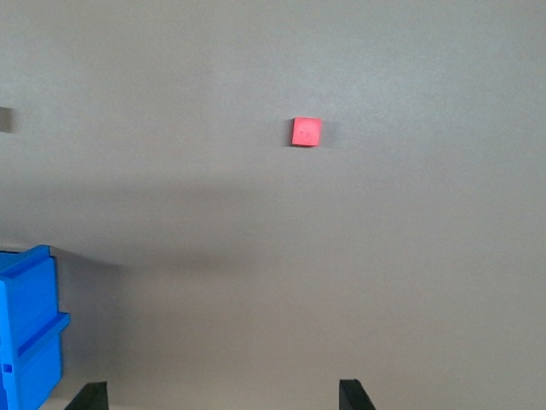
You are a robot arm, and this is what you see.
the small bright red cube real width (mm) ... 35
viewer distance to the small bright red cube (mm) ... 520
